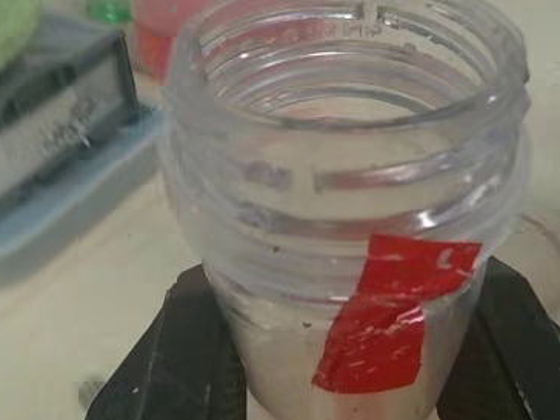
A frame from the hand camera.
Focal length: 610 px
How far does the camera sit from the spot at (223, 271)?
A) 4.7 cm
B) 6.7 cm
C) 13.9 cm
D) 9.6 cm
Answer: B
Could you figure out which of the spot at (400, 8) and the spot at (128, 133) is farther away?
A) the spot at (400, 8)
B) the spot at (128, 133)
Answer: B
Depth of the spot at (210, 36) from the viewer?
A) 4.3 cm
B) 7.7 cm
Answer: B
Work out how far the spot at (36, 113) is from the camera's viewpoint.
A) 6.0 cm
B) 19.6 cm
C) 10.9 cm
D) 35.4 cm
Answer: D
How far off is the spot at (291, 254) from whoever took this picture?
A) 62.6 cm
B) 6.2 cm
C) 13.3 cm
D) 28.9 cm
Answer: B
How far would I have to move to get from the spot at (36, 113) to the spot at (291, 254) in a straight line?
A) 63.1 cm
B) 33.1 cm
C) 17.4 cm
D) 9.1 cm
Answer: B
